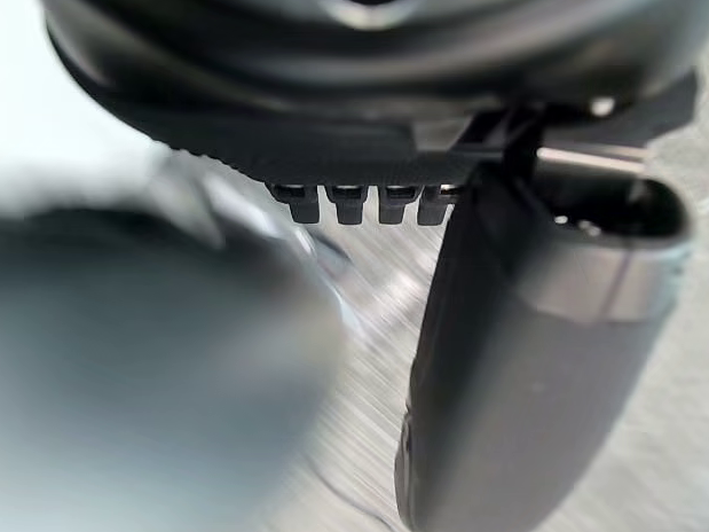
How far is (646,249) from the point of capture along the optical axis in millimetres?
41

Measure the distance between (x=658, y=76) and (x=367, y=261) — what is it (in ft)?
1.871

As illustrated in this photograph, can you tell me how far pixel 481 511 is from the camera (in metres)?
0.071

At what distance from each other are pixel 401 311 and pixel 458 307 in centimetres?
58.3

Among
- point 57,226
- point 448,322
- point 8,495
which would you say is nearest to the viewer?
point 448,322

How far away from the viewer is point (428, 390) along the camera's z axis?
7.0 centimetres

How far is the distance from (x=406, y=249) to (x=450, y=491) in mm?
548

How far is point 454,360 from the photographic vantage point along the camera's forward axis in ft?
0.202

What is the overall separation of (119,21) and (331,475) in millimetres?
805

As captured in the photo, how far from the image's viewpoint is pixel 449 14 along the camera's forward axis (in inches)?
1.61

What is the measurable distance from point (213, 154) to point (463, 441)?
7.2cm

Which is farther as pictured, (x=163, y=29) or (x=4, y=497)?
(x=4, y=497)

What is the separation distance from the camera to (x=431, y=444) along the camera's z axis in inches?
2.86

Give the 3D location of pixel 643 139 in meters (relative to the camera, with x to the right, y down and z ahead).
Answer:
(0.039, -0.017, 0.045)

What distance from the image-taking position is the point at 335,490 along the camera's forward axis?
70.7 centimetres

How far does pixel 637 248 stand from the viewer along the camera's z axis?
0.134 feet

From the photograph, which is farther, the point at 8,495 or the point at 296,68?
the point at 8,495

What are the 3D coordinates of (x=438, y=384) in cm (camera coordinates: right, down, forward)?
(1.7, 2.4, 6.7)

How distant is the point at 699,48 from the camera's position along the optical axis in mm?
41

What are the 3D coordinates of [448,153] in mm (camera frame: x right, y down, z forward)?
(15, -18, 55)

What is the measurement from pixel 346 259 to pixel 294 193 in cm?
50.1

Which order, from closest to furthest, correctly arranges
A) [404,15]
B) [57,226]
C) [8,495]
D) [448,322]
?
[404,15], [448,322], [8,495], [57,226]

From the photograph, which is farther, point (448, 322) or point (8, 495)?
point (8, 495)
